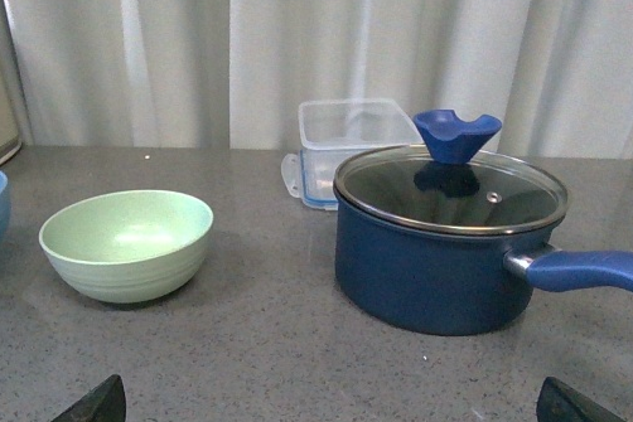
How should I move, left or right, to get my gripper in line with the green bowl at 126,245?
Left for the green bowl at 126,245.
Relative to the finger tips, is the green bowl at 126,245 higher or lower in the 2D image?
In the 2D image, the green bowl at 126,245 appears higher than the finger tips.
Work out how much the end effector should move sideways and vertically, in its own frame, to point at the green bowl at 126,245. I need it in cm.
Shift 14.8 cm to the left and 13.2 cm down.
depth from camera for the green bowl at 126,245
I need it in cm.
45.3 cm from the camera.
